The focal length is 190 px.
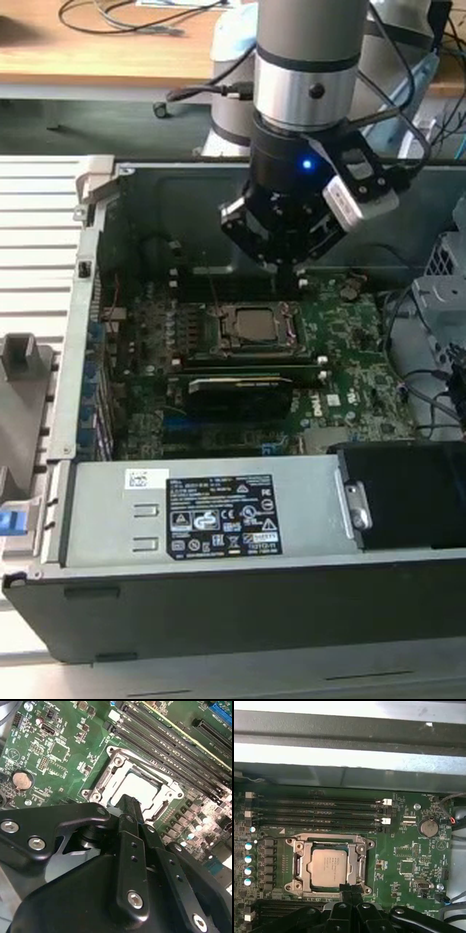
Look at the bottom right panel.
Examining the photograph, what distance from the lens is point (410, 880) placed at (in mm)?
236

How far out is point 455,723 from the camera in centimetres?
7.5

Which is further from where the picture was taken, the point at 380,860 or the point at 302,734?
the point at 380,860

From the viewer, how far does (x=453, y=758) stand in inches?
3.04

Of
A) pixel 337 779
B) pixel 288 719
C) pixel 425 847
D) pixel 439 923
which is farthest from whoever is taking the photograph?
pixel 425 847

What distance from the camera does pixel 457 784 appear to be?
0.570ft

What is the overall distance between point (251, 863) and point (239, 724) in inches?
7.50

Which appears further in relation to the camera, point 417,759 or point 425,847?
point 425,847

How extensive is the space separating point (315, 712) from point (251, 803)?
16.4 centimetres

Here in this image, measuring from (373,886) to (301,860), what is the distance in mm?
93

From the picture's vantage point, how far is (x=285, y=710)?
0.230ft

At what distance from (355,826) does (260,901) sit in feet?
0.473

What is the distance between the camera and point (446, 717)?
0.245ft

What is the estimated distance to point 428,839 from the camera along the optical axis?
23.6 centimetres

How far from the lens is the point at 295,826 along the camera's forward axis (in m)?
0.221

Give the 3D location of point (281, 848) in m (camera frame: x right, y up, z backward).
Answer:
(-0.081, -0.037, -0.222)

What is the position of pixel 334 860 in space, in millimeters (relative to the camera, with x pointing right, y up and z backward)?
(-18, -50, -219)

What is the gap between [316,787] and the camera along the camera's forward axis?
0.220 meters

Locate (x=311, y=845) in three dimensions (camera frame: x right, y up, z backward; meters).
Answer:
(-0.044, -0.032, -0.216)

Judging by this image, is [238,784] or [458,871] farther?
[458,871]

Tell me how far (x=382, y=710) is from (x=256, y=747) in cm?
4.9

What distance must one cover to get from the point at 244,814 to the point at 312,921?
0.165 metres

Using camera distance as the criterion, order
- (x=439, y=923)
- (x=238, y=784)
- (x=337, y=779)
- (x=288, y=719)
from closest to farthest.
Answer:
1. (x=288, y=719)
2. (x=439, y=923)
3. (x=337, y=779)
4. (x=238, y=784)
